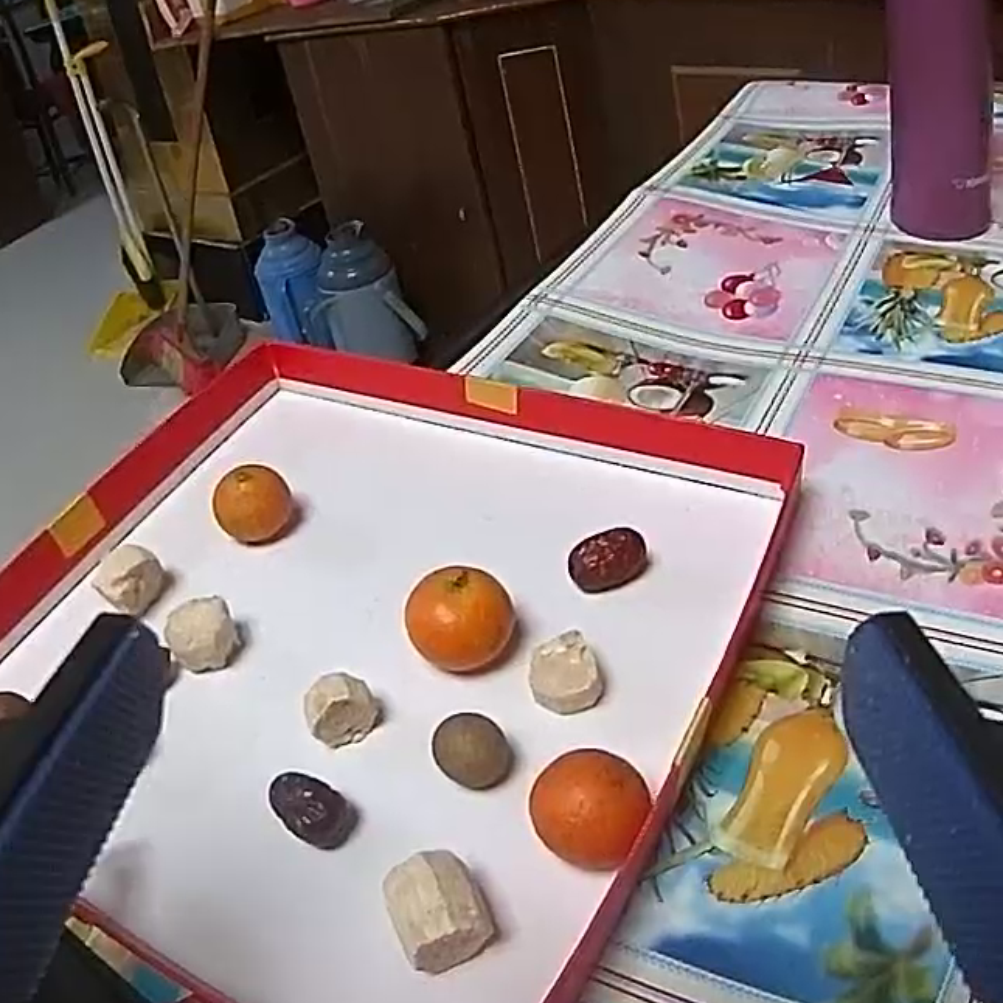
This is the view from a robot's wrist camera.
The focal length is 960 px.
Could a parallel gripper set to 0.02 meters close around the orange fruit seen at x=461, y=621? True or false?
False.

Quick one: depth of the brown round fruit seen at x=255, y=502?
0.367 meters.

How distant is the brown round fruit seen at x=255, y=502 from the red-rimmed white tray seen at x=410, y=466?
0.073 meters.

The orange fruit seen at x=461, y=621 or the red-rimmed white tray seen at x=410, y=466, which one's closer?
The orange fruit.

